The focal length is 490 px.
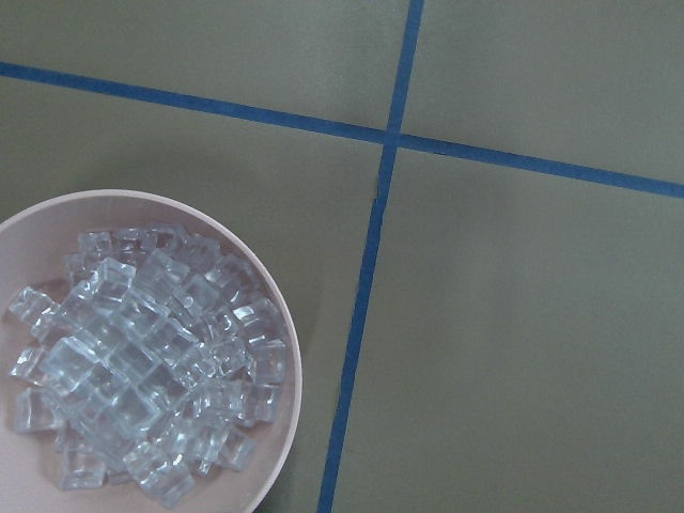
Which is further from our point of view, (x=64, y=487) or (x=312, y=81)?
(x=312, y=81)

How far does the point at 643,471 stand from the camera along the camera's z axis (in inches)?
14.01

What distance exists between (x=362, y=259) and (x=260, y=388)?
4.54 inches

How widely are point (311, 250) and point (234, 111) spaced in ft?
0.378

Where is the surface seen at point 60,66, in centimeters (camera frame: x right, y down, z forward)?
(-20.6, -13.7, 35.9)

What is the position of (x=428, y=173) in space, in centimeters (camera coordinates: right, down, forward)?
(6.1, -5.9, 35.8)

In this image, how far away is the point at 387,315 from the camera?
14.04 inches

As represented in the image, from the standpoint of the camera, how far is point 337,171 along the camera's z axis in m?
0.358

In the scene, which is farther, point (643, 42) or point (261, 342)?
point (643, 42)

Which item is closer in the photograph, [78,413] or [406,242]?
[78,413]

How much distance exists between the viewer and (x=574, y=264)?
0.358 meters

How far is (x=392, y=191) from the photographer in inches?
14.10

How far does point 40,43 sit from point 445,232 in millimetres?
326

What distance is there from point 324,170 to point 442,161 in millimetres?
86

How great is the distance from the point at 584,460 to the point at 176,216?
32.6cm

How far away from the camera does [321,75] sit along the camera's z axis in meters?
0.359

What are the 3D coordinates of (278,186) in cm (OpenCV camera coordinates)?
(-4.7, -5.0, 35.8)

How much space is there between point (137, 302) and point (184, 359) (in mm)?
44

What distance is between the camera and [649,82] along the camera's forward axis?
0.360 m

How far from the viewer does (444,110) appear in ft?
1.178

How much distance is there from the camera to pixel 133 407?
0.296 metres
